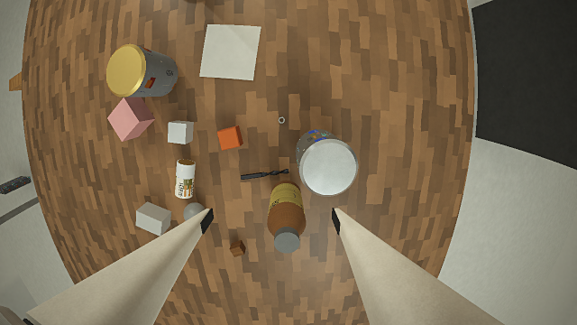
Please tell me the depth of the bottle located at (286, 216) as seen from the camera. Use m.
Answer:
0.284m.
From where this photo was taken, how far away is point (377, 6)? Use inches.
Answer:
12.6in.
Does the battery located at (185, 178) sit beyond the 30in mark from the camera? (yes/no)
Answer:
No.
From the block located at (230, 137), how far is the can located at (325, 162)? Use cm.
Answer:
15.5cm.
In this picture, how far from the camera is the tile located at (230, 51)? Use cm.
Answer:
33.7cm.
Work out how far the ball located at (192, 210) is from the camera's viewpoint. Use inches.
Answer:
14.5in.
